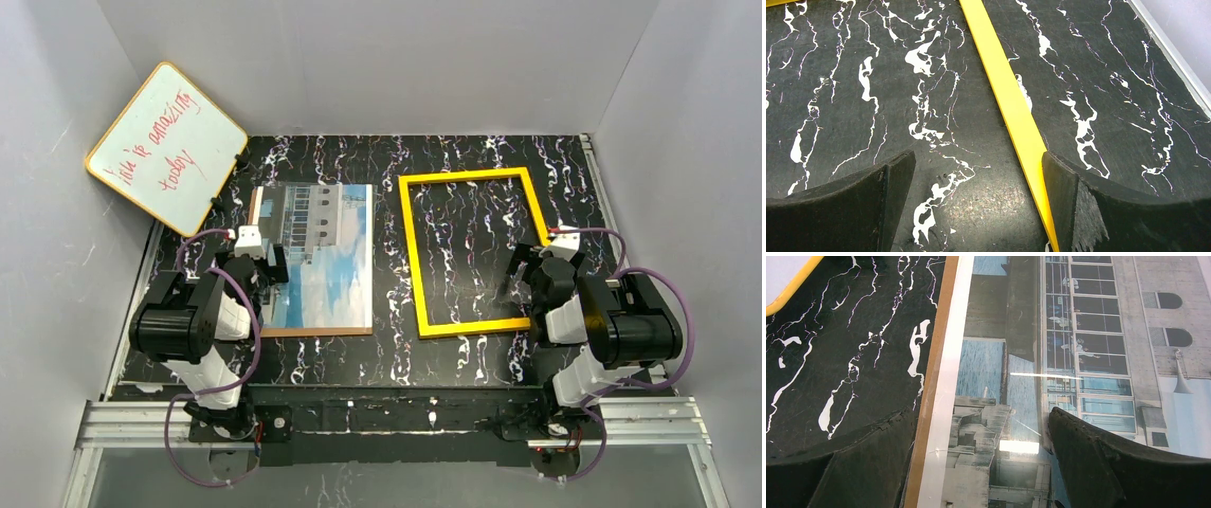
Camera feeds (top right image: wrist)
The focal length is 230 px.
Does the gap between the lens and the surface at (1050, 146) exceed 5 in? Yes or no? yes
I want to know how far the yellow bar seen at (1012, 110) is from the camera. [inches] 7.0 in
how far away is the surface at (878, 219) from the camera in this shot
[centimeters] 10.0 cm
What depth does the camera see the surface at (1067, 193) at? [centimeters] 10.3 cm
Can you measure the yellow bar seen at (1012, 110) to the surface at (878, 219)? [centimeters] 11.6 cm
